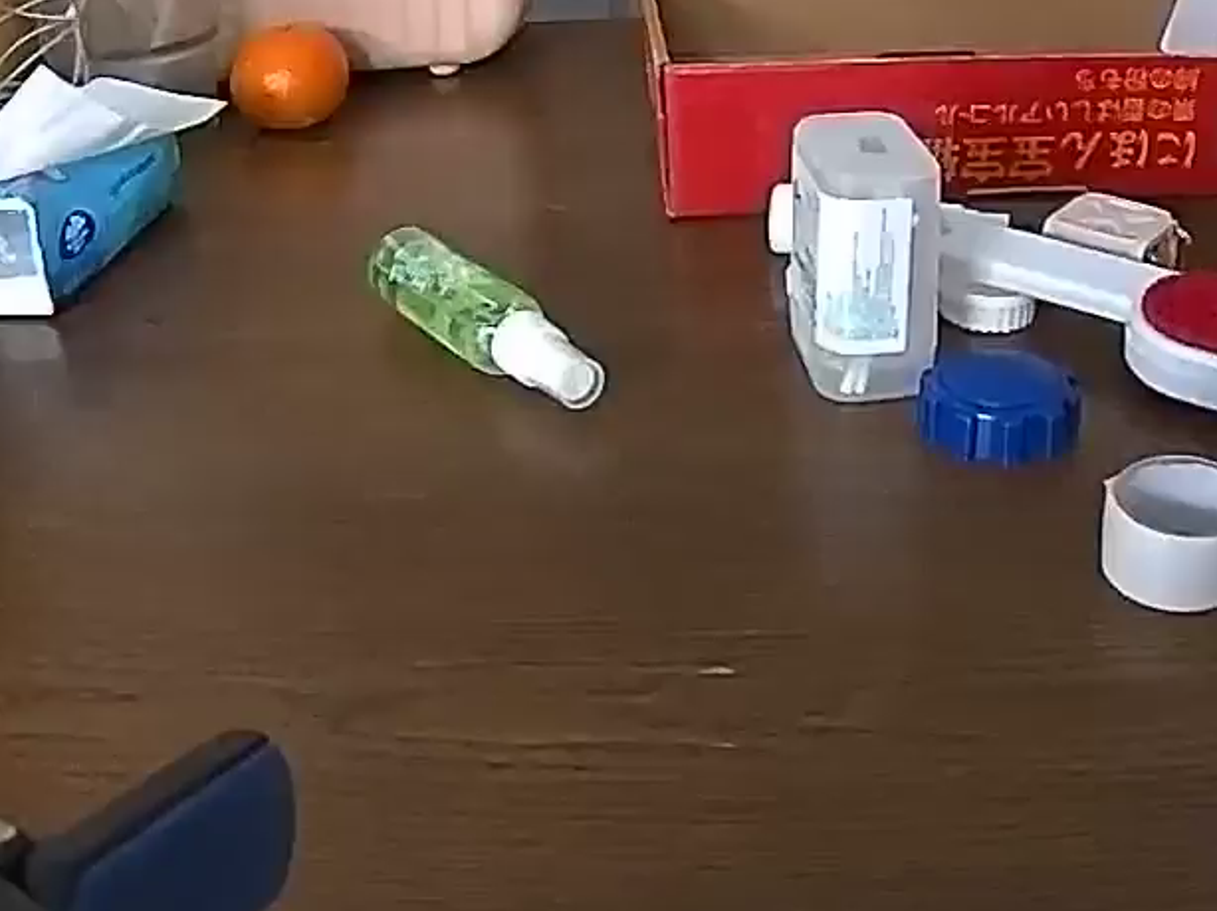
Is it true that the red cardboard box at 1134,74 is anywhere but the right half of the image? no
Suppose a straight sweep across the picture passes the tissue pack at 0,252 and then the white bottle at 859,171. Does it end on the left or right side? right
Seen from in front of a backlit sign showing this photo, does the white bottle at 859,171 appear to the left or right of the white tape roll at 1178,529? left
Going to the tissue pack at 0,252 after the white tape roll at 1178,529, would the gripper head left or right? left
